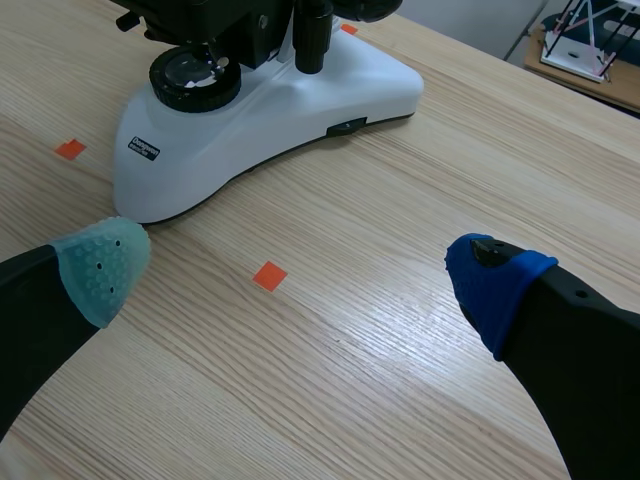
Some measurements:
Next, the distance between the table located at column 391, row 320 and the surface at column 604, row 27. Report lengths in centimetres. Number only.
119.4

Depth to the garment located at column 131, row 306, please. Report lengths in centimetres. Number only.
No garment in this image

